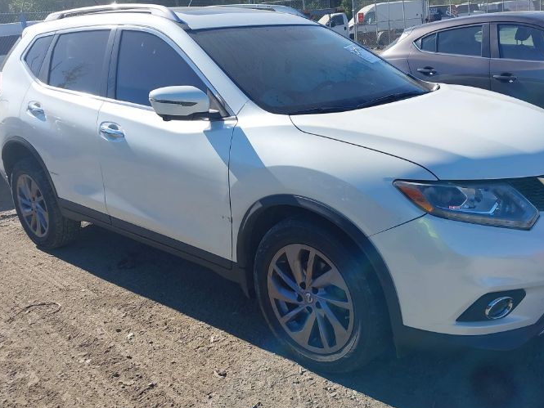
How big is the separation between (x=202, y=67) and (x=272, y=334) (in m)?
1.59

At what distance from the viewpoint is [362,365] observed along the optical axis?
3.06 meters

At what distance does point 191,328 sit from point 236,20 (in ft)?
6.61

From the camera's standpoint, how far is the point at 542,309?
2.72 meters

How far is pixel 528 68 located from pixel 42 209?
534cm

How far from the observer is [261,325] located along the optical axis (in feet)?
12.6

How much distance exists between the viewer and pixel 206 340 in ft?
12.1

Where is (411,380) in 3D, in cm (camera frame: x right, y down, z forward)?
(71, 89, 313)

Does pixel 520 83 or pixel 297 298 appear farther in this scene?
pixel 520 83

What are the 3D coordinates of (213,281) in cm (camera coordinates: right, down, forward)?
(-42, 56, 449)

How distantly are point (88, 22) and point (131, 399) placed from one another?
8.99 ft

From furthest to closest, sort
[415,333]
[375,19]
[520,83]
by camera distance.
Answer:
[375,19]
[520,83]
[415,333]

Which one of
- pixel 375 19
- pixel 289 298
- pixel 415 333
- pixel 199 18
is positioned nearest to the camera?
pixel 415 333

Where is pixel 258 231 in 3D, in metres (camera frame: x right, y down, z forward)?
(-0.07, 0.15, 3.35)

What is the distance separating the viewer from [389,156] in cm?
282

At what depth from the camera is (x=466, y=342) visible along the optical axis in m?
2.71

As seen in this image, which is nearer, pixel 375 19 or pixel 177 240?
pixel 177 240

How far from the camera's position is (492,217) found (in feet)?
8.71

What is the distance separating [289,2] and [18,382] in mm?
27444

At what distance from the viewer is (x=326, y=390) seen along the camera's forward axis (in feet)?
10.2

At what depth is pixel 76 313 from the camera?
4.17 metres

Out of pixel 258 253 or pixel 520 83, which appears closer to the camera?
pixel 258 253

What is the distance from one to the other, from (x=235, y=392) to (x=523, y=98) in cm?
530
